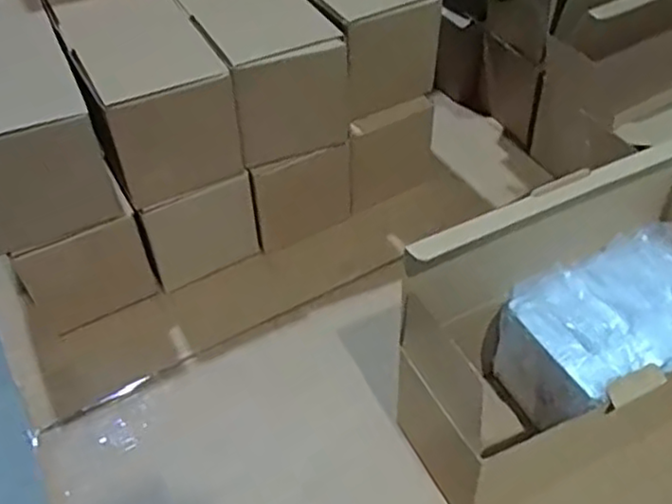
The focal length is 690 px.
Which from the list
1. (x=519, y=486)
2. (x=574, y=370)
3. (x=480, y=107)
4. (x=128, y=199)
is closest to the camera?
(x=574, y=370)

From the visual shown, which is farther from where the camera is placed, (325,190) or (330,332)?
(325,190)

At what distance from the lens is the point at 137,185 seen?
516mm

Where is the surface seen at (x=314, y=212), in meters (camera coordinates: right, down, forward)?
(-0.020, -0.036, 0.625)

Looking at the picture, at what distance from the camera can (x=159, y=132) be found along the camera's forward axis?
0.49m

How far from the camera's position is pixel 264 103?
20.68 inches

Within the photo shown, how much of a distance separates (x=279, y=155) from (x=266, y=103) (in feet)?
0.18

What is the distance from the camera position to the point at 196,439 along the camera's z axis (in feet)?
1.65

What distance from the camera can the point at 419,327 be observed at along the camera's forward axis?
1.328 ft

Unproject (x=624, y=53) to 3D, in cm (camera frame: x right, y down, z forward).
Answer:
(29.4, -20.3, 68.7)

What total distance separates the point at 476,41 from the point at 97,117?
1.405ft

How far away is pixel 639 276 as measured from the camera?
1.478 feet

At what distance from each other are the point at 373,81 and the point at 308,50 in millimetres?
75

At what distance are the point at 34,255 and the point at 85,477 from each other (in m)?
0.16

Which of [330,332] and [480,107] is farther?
[480,107]

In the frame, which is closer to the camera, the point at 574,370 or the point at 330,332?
the point at 574,370

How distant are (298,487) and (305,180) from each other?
25.1cm

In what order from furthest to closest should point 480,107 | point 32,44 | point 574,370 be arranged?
point 480,107 > point 32,44 > point 574,370

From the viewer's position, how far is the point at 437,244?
0.37 metres

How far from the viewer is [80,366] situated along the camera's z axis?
1.811 feet

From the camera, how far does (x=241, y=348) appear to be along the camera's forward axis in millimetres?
552

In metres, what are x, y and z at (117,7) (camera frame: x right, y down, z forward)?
(-0.182, -0.204, 0.567)

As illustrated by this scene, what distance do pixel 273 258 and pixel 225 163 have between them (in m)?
0.11
